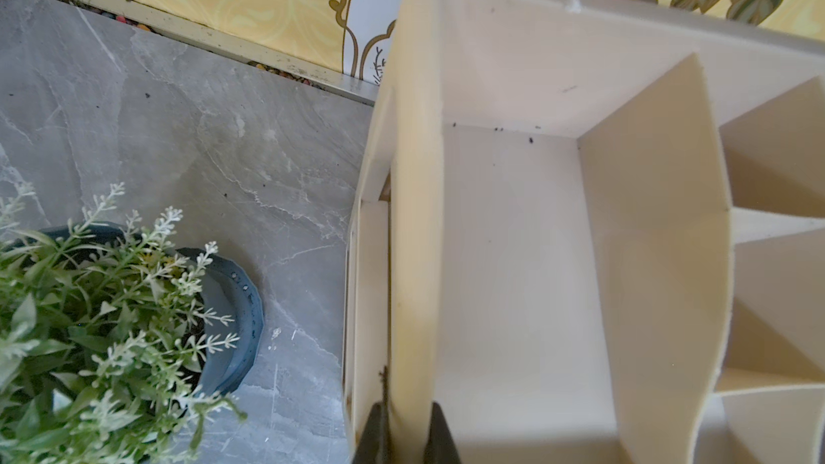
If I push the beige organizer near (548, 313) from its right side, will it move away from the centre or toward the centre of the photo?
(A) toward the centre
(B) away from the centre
A

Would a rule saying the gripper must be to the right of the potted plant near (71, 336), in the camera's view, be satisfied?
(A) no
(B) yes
B

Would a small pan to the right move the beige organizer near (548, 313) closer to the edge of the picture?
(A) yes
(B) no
B

